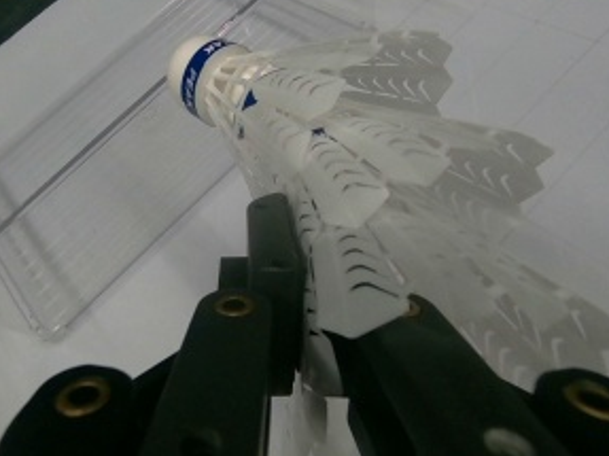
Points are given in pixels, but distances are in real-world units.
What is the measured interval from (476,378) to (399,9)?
267mm

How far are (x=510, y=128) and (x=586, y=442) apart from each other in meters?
0.196

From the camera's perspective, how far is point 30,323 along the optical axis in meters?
0.224

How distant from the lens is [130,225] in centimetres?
24.3

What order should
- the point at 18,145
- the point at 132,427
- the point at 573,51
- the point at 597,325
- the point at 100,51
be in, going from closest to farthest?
the point at 132,427
the point at 597,325
the point at 573,51
the point at 18,145
the point at 100,51

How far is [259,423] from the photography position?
53 millimetres

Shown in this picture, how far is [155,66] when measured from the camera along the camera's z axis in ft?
0.977

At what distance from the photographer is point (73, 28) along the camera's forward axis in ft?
1.122

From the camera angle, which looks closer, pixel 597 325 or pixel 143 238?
pixel 597 325

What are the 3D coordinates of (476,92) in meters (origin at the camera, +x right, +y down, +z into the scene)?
(0.085, -0.068, 0.241)

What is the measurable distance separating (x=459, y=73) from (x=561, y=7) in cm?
6.5

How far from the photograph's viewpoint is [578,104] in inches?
8.95

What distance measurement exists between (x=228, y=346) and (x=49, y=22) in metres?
0.398

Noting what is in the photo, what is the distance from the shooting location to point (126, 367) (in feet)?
0.678

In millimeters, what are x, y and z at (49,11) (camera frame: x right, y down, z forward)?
(-214, -182, 362)

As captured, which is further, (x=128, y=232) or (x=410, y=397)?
(x=128, y=232)

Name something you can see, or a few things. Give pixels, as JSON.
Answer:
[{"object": "white feather shuttlecock", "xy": [304, 128]}, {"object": "clear plastic bin", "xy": [32, 168]}]

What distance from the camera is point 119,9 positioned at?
339 millimetres
